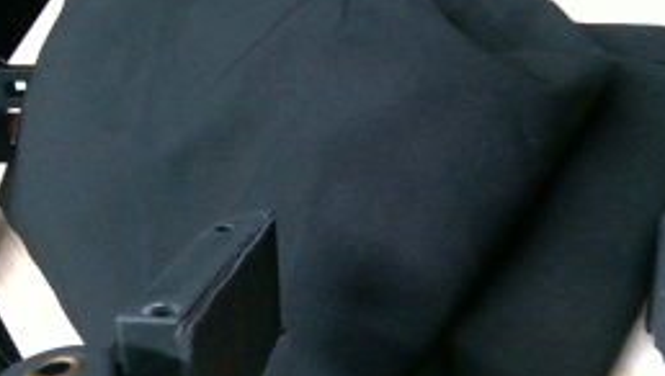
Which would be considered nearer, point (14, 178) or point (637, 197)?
point (637, 197)

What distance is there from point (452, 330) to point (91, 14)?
0.205m

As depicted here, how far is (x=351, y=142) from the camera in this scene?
133mm

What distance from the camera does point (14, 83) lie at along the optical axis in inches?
11.79

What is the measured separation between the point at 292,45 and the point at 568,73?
3.18 inches

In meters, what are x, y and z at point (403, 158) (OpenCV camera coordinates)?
(0.016, -0.006, 0.123)

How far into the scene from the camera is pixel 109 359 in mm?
68

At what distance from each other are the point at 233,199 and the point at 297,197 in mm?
27

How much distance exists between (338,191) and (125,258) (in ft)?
0.314

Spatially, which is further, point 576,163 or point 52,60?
point 52,60

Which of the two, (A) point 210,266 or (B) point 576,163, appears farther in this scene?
(B) point 576,163

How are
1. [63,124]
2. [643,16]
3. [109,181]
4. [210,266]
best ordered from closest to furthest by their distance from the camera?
[210,266]
[643,16]
[109,181]
[63,124]

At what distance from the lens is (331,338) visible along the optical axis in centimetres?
12.4

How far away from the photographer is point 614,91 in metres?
0.114

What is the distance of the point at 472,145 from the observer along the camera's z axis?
114mm

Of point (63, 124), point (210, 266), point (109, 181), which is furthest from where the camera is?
point (63, 124)

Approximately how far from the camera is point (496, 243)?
110 millimetres

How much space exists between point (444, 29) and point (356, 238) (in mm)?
51

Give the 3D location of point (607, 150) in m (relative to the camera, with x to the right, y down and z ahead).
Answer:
(0.057, -0.008, 0.111)

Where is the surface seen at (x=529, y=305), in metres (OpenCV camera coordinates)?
(0.040, 0.024, 0.109)

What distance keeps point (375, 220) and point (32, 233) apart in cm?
17.4

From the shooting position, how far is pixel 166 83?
201 millimetres

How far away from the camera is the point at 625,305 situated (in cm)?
10.1
